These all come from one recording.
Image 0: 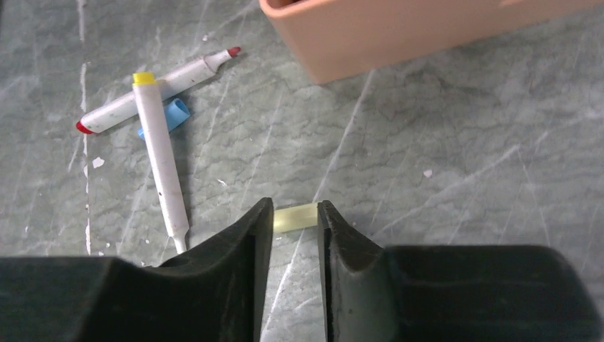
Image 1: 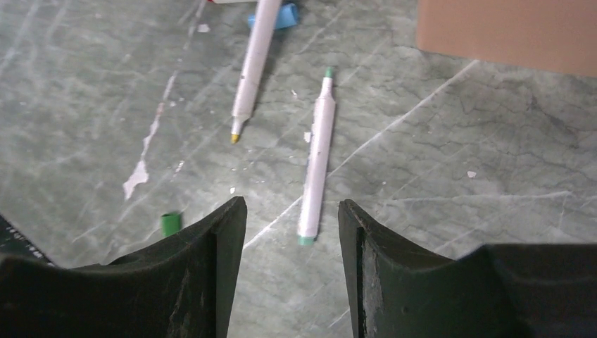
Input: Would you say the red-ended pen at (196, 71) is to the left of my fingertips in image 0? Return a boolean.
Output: True
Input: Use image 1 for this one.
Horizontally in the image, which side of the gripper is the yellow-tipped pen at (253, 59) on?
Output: left
